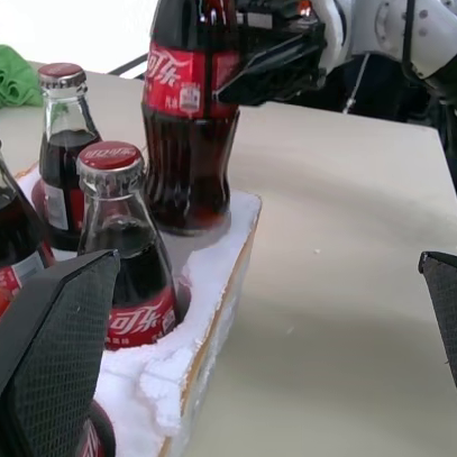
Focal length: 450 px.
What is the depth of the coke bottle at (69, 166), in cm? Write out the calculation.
True size ≈ 12.2 cm
Edges: (68, 63), (70, 249)
Size in pixels = √((70 − 68)² + (249 − 63)²) = 186 px
Distance from the camera = focal length × true size ÷ size in pixels = 450 × 12.2 ÷ 186 = 29.5 cm
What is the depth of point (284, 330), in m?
0.351
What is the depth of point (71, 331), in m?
0.075
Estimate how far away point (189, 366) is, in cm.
20.7
